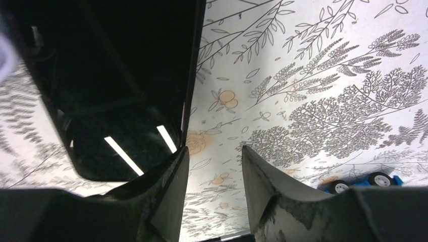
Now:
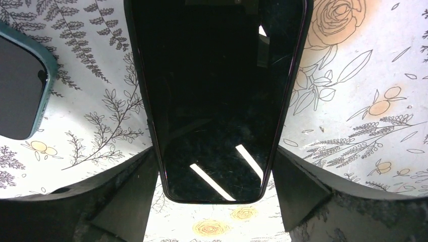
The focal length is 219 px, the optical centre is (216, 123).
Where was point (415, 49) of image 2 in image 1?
[233, 160]
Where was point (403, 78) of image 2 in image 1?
[229, 170]
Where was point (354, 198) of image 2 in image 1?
on the gripper
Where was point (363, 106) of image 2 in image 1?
[208, 180]
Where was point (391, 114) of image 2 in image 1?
[225, 184]
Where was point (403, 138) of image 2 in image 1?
[233, 193]
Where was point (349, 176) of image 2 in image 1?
[203, 209]
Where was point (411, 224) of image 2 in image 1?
on the gripper
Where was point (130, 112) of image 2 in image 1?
[37, 172]
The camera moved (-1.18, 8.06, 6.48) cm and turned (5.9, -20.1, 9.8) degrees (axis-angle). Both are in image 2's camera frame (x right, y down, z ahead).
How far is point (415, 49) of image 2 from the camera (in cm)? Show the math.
Same point in image 1: (233, 160)
Lens distortion: small
With the camera's turn undone = (233, 160) rotated by (-5.9, 20.1, -9.8) degrees = (326, 178)
Parallax in y = 178 - 49 = 129 px
Pixels from centre = 178 - 123 = 55 px
Depth = (focal length · move down - pixels from centre · move ahead) / parallax = (219 · 8.06 - 55 · 6.48) / 129 = (1765.14 - 356.4) / 129 = 1408.74 / 129 = 10.9 cm
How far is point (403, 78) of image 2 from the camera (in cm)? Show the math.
Same point in image 1: (229, 170)
Lens distortion: small
With the camera's turn undone = (229, 170) rotated by (-5.9, 20.1, -9.8) degrees = (324, 190)
Parallax in y = 190 - 78 = 112 px
Pixels from centre = 190 - 123 = 67 px
Depth = (focal length · move down - pixels from centre · move ahead) / parallax = (219 · 8.06 - 67 · 6.48) / 112 = (1765.14 - 434.16) / 112 = 1330.98 / 112 = 11.9 cm
